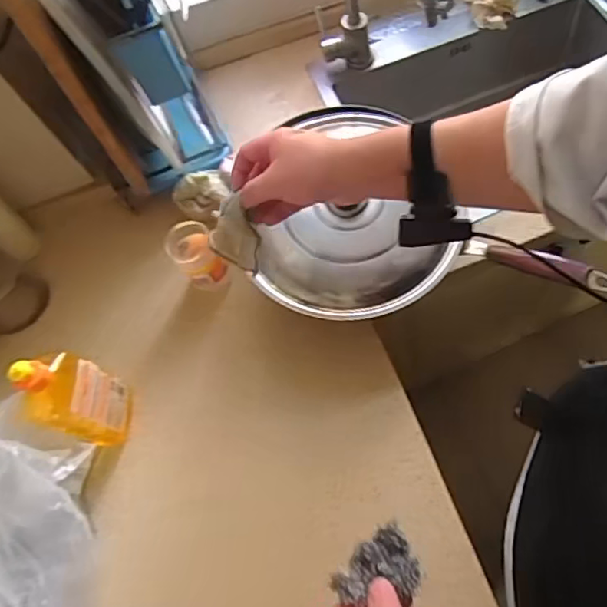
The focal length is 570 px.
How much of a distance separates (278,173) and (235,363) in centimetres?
37.6

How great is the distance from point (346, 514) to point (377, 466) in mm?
66

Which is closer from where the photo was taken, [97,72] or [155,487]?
[97,72]

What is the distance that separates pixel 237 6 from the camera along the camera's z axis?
1016mm

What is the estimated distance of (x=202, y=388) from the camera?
32.77 inches

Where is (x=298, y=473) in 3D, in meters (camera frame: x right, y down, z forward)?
(0.002, 0.212, 0.783)

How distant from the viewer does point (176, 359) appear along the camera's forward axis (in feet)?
2.790

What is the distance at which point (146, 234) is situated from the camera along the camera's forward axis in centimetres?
103.2

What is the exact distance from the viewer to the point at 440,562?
2.286 feet

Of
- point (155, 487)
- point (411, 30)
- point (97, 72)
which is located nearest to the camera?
point (97, 72)

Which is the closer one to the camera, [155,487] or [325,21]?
[155,487]

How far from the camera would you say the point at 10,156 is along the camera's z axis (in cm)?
89.2

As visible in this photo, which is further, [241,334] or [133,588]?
[241,334]

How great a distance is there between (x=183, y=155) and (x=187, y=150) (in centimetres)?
4.1

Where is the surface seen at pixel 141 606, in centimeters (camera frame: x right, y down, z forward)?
(-17.4, 33.8, 75.0)

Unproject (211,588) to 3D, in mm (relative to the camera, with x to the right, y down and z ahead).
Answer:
(-97, 326, 750)

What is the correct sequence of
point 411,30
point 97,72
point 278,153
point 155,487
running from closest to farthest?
point 278,153
point 97,72
point 155,487
point 411,30

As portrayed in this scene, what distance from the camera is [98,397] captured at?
75.8 centimetres

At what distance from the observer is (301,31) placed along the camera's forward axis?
1067 millimetres

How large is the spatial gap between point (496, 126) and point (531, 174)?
72mm

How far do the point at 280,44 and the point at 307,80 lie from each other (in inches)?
3.33

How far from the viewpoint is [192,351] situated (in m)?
0.856

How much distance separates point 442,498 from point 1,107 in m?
0.777
